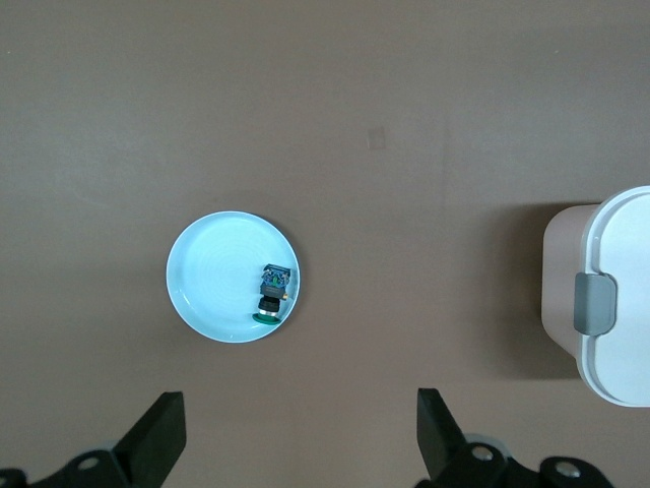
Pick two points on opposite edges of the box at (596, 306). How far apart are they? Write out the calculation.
Real size ≈ 19.9 cm
Endpoints: (596, 205), (596, 391)
Size in pixels = 391 - 205 = 186 px
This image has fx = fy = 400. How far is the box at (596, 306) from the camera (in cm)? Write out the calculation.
Depth = focal length × real size / size in pixels = 400 × 19.9 / 186 = 42.8 cm
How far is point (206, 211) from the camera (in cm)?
55.0
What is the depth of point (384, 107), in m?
0.529
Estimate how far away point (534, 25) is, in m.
0.515
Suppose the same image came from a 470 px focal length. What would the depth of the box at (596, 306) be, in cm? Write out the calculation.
Depth = focal length × real size / size in pixels = 470 × 19.9 / 186 = 50.3 cm
